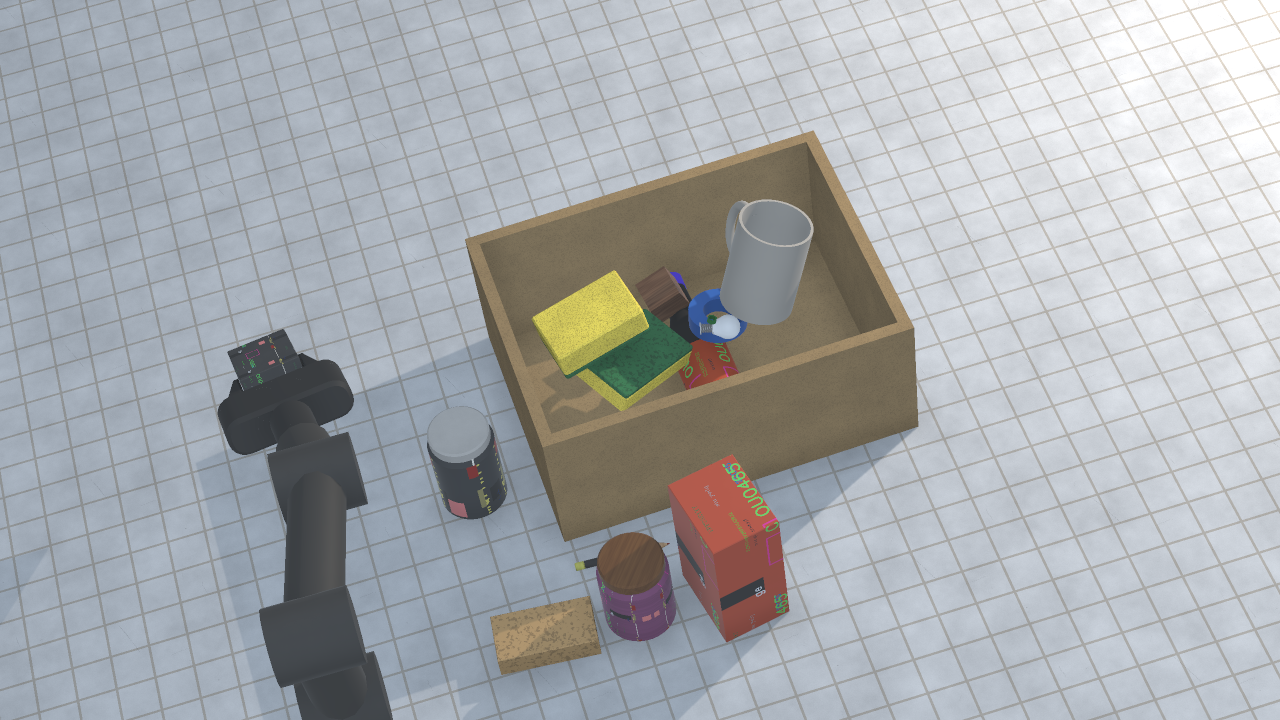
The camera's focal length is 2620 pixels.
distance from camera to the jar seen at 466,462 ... 8.9 feet.
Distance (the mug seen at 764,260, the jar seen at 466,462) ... 1.2 feet.
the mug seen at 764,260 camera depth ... 9.0 feet.
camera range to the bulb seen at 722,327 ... 9.2 feet.
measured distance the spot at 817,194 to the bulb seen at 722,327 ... 0.7 feet.
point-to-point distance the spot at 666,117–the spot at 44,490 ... 2.8 feet.
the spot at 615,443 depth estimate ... 8.8 feet.
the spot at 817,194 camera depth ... 9.5 feet.
